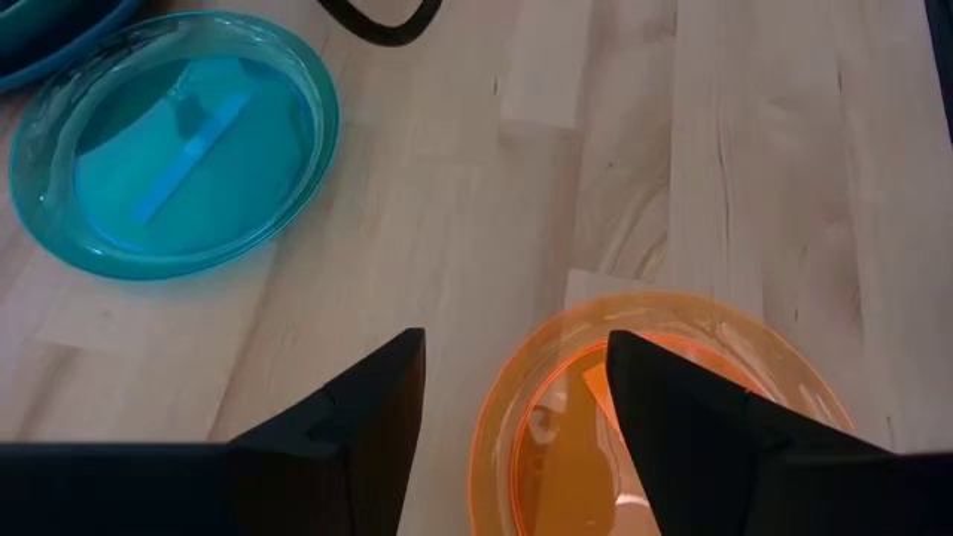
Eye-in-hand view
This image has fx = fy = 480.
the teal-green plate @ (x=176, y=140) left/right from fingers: left: 6.5 inches
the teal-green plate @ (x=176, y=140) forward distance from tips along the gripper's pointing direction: 6.1 inches
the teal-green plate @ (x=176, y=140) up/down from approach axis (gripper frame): up: 1.4 inches
